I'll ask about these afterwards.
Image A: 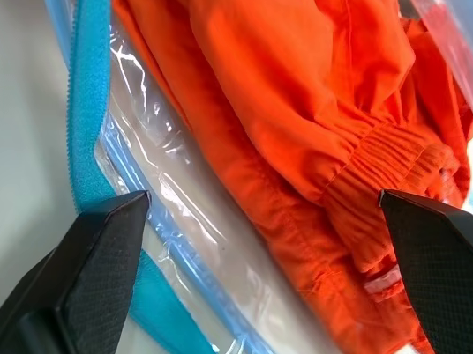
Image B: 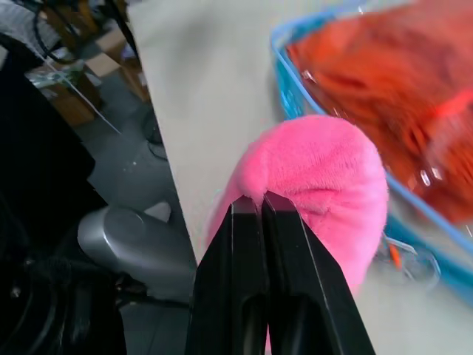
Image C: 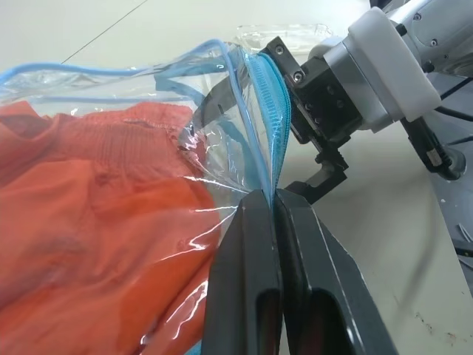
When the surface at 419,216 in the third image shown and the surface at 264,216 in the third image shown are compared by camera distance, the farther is the surface at 419,216 in the third image shown.
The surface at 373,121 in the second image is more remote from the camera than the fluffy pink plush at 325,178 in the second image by 0.085 m.
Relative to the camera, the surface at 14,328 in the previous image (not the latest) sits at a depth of 0.265 m.
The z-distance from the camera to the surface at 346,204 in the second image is 0.100 m.
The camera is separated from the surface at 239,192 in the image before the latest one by 0.101 m.
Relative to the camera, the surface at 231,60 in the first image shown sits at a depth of 0.098 m.
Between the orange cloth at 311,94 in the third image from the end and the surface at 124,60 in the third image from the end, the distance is 0.058 m.
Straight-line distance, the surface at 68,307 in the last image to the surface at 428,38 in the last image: 0.252 m.
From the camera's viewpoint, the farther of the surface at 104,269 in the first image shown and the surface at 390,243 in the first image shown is the surface at 390,243 in the first image shown.
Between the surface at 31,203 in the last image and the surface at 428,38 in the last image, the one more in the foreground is the surface at 428,38 in the last image.
